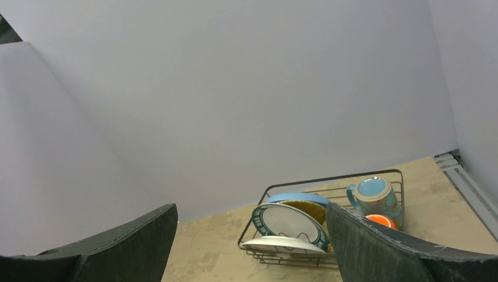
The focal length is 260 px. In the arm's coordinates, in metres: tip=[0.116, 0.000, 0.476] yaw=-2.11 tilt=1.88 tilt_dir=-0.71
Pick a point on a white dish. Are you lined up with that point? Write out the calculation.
White dish: pixel (285, 244)
Going straight down, the gripper lands: below the picture
Gap right in the picture ~ -0.077 m
Gap up in the picture ~ 0.301 m
Picture right, in the arm's axes = (cos(yaw), sin(yaw)) = (cos(-2.11), sin(-2.11)) = (-0.513, -0.858)
Picture up, in the arm's axes = (-sin(yaw), cos(yaw)) = (0.858, -0.513)
Move = gap right * picture right + gap up * picture up = -0.077 * (-0.513, -0.858) + 0.301 * (0.858, -0.513) = (0.298, -0.088) m
Target = tip + move = (0.116, 0.000) + (0.298, -0.088) = (0.414, -0.088) m
Length of the move = sqrt(0.298**2 + (-0.088)**2) = 0.311 m
Lined up (within 0.02 m)? 0.311 >= 0.02, so no
